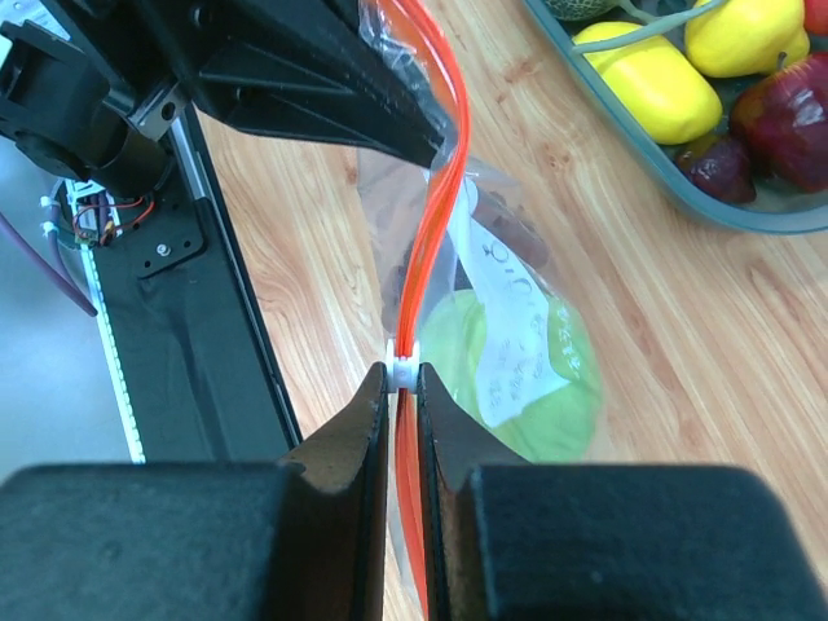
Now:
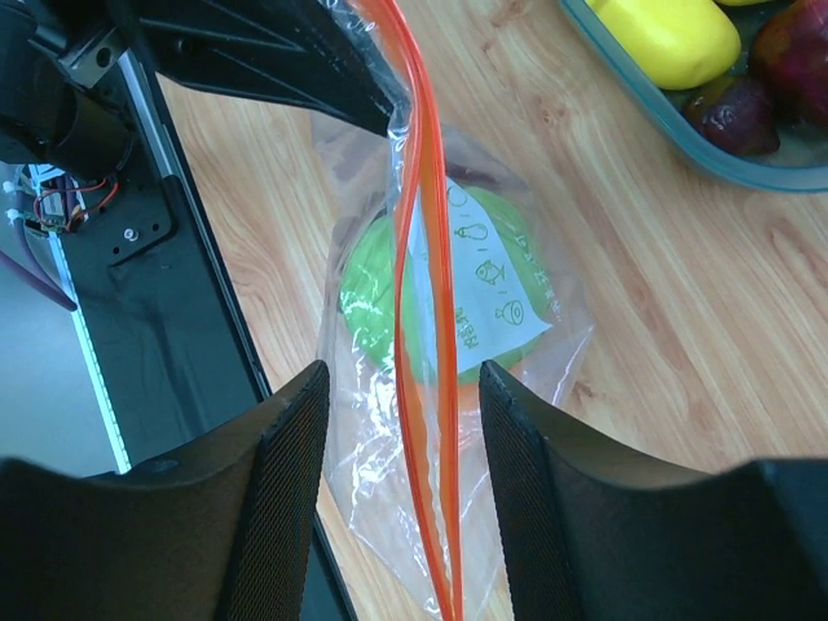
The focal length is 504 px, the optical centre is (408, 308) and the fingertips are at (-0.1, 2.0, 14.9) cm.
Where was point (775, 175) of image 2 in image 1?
[754, 219]
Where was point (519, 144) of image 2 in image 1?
[528, 184]
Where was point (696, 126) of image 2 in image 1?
[687, 175]
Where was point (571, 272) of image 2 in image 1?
[574, 300]
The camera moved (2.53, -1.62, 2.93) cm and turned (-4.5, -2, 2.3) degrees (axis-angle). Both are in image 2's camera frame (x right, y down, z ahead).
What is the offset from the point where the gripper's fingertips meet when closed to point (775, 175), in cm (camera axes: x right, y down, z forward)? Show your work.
Match in image 1: (754, 219)
Lens distortion: small
Corrected for the turn = (754, 219) rotated by (4.5, 2, -2.3) degrees = (782, 160)
Disparity in y = 160 − 175 = -15 px
Pixels from centre = 160 − 308 = -148 px
Depth = (focal length × move down − pixels from centre × move ahead) ÷ disparity = (504 × (-1.62) − (-148) × 2.93) ÷ (-15) = (-816.48 − (-433.64)) ÷ (-15) = -382.84 ÷ (-15) = 25.5 cm
Right of the camera ≈ 18.9 cm
Down from the camera ≈ -6.9 cm
Offset = (right, down, depth) − fingertips = (18.9, -6.9, 25.5) − (-0.1, 2.0, 14.9) = (19.0, -8.9, 10.6) cm
Between the fingers? no
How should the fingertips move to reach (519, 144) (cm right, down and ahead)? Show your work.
Match in image 1: (528, 184)
Lens distortion: small
Corrected for the turn = (528, 184) rotated by (4.5, 2, -2.3) degrees = (544, 134)
Disparity in x = 544 − 519 = 25 px
Pixels from centre = 544 − 408 = 136 px
Depth = (focal length × move right − pixels from centre × move ahead) ÷ disparity = (504 × 2.53 − 136 × 2.93) ÷ 25 = (1275.12 − 398.48) ÷ 25 = 876.64 ÷ 25 = 35.1 cm
Right of the camera ≈ 7.9 cm
Down from the camera ≈ -11.5 cm
Offset = (right, down, depth) − fingertips = (7.9, -11.5, 35.1) − (-0.1, 2.0, 14.9) = (8.0, -13.5, 20.2) cm
Between the fingers? no
